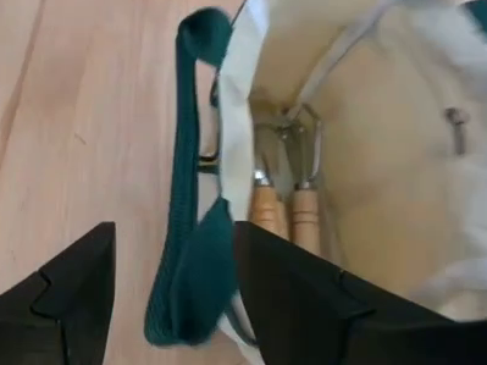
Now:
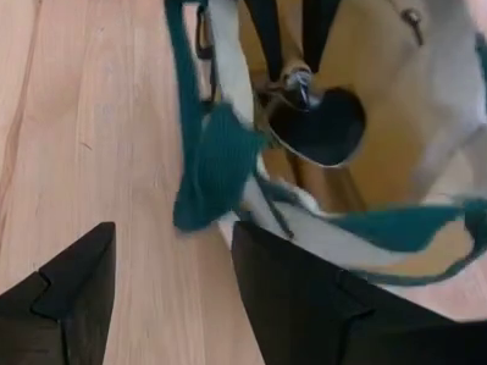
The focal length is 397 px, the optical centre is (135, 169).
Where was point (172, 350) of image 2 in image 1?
[145, 360]
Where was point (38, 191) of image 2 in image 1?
[27, 181]
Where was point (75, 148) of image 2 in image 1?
[69, 141]
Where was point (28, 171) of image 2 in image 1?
[19, 159]
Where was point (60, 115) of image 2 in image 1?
[58, 104]
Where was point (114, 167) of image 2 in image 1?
[107, 167]
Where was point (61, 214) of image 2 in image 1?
[48, 208]
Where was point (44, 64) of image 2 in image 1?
[47, 48]
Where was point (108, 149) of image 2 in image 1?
[103, 147]
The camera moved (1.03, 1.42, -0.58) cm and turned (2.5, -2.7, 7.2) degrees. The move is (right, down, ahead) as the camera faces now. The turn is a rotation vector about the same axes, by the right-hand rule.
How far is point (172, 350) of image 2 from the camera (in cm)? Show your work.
Same point in image 1: (145, 360)
Lens distortion: small
Corrected for the turn = (145, 360) rotated by (-2.5, 2.7, -7.2) degrees = (190, 378)
Disparity in y = 378 - 350 = 28 px
Pixels from centre = 378 - 169 = 209 px
Depth = (focal length × move down - pixels from centre × move ahead) / disparity = (397 × 1.42 - 209 × (-0.58)) / 28 = (563.74 - (-121.22)) / 28 = 684.96 / 28 = 24.5 cm
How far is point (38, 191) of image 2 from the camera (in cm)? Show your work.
Same point in image 1: (27, 181)
Lens distortion: small
Corrected for the turn = (27, 181) rotated by (-2.5, 2.7, -7.2) degrees = (50, 210)
Disparity in y = 210 - 191 = 19 px
Pixels from centre = 210 - 169 = 41 px
Depth = (focal length × move down - pixels from centre × move ahead) / disparity = (397 × 1.42 - 41 × (-0.58)) / 19 = (563.74 - (-23.78)) / 19 = 587.52 / 19 = 30.9 cm
